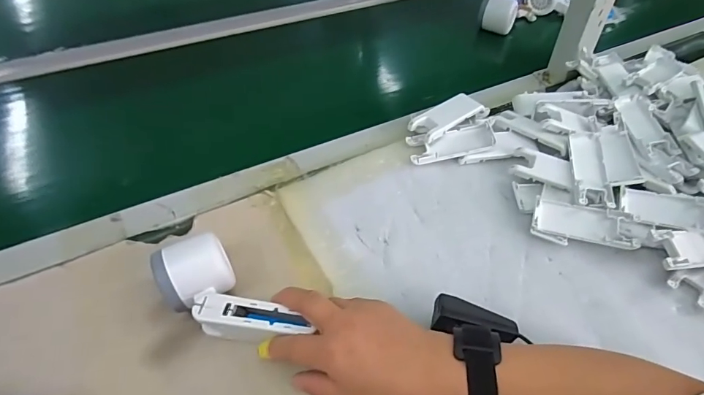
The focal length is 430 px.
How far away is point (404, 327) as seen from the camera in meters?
0.321

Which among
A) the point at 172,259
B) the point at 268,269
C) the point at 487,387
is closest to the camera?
the point at 487,387

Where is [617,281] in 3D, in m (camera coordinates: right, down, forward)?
(0.267, 0.085, 0.400)

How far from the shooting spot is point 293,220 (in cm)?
46.3

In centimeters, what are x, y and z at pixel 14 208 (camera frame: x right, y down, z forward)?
(-94.1, 2.8, 134.2)

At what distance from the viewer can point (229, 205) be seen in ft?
1.576

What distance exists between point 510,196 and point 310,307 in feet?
0.855

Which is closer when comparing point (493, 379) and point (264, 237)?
point (493, 379)

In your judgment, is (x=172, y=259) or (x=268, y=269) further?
(x=268, y=269)

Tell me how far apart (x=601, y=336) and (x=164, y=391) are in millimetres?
380

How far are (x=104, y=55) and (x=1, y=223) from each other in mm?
910

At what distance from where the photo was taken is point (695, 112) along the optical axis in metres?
0.466

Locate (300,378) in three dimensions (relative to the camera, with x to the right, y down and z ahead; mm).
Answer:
(-39, 145, 355)

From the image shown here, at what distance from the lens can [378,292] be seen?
41.4 centimetres

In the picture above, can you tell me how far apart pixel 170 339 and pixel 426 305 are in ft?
0.747

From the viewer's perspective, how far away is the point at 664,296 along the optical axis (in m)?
0.384

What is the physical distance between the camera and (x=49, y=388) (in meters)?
0.379

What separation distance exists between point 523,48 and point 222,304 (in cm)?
67.1

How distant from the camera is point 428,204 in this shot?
1.553 feet

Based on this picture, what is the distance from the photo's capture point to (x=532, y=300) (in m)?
0.398

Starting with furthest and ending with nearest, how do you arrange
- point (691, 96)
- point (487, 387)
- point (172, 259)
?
point (691, 96) → point (172, 259) → point (487, 387)

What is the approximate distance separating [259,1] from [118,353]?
32.90 inches

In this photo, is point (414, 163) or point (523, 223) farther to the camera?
point (414, 163)
